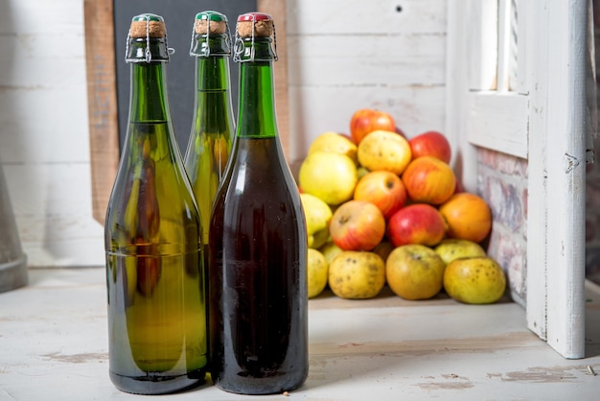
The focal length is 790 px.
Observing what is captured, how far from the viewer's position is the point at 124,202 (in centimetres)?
79

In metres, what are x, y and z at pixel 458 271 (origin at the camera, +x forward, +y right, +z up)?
(1.22, 0.25, -0.11)

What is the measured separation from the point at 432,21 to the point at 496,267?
0.55m

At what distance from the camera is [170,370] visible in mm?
805

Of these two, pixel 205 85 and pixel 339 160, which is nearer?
pixel 205 85

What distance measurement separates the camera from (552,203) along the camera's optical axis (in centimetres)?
99

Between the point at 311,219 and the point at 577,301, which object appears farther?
the point at 311,219

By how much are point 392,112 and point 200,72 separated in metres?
0.75

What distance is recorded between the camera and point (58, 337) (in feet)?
3.50

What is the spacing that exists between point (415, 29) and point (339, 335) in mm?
711

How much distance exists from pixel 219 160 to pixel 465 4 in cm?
73

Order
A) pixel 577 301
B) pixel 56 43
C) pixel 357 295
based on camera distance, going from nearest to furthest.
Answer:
pixel 577 301
pixel 357 295
pixel 56 43

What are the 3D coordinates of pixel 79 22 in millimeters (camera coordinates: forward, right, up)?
(1489, -418, 336)

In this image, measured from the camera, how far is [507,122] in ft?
3.99

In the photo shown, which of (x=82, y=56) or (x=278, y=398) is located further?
(x=82, y=56)

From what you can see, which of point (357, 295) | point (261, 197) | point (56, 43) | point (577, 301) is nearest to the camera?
point (261, 197)

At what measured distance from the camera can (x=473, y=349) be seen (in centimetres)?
99

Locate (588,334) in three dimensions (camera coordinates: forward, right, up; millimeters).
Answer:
(1054, 386, -179)

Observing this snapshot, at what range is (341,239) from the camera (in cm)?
129

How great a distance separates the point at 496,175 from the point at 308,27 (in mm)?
471

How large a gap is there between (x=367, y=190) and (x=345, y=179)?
0.17 ft

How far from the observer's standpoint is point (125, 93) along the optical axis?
147cm

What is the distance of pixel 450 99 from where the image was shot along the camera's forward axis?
152 cm
